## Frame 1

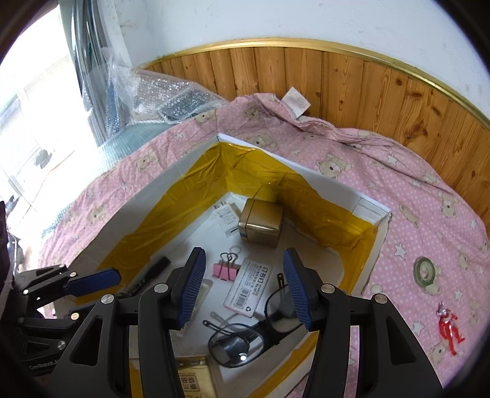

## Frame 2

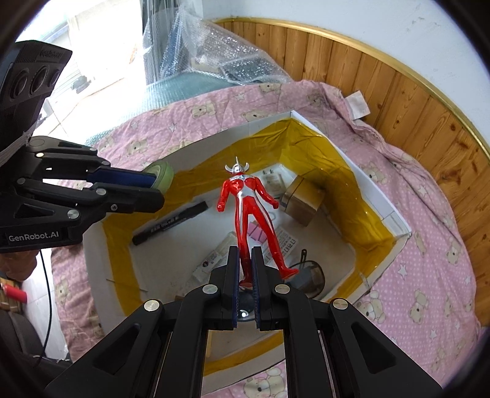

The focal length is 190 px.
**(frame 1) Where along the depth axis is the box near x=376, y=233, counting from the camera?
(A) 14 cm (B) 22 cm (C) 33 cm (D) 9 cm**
A

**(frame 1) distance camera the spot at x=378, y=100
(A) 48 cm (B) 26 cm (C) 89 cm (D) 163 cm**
B

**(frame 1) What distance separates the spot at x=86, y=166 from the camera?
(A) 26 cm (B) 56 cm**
B

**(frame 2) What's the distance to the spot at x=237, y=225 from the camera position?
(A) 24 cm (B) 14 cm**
B

